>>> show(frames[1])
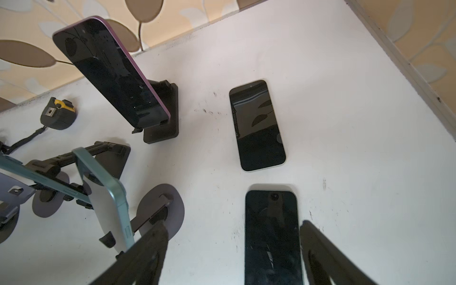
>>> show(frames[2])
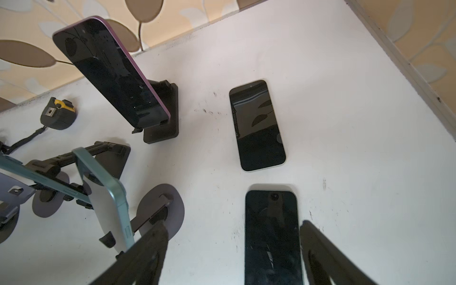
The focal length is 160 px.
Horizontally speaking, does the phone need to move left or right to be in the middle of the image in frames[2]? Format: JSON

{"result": "right"}

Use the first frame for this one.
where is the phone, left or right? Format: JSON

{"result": "left"}

